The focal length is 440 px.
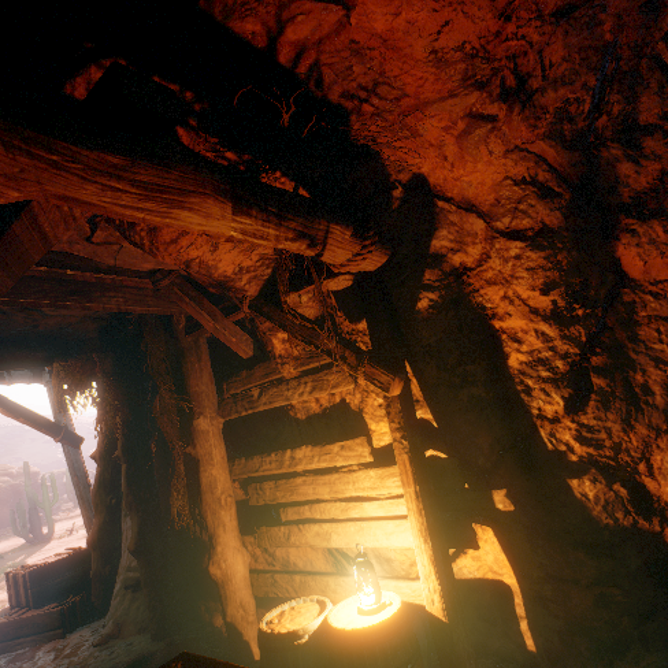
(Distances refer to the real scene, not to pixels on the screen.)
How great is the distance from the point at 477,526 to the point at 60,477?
177 ft

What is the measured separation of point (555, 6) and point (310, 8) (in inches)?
49.2

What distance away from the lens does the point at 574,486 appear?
3.14 metres

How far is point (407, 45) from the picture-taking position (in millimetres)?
2325

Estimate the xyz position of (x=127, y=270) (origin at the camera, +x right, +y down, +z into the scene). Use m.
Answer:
(-1.92, -0.58, 4.33)

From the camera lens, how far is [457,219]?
3395mm

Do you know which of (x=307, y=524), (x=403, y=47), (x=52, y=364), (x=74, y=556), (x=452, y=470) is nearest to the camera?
(x=403, y=47)

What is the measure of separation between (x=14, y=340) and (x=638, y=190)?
6774mm

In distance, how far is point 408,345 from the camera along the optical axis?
3.67 meters

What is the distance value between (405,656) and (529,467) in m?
1.69

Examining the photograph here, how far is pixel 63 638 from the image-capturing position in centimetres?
656

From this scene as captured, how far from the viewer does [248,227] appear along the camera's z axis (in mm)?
2445

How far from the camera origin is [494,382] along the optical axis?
3432 millimetres

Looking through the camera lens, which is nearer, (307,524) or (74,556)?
(307,524)

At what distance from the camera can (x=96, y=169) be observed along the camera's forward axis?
1.82 meters

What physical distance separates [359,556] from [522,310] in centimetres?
229

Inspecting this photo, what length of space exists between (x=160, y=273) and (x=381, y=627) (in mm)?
3629

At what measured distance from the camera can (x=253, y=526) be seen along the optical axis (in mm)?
5457

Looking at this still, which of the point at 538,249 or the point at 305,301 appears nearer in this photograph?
the point at 538,249

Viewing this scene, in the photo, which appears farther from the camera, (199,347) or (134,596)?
(134,596)

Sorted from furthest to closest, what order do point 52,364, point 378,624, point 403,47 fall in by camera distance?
point 52,364, point 378,624, point 403,47

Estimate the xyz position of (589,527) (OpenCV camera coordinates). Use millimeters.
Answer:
(1959, 1485, 3126)

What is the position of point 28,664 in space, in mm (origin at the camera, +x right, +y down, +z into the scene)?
(-4180, 4553, 5990)
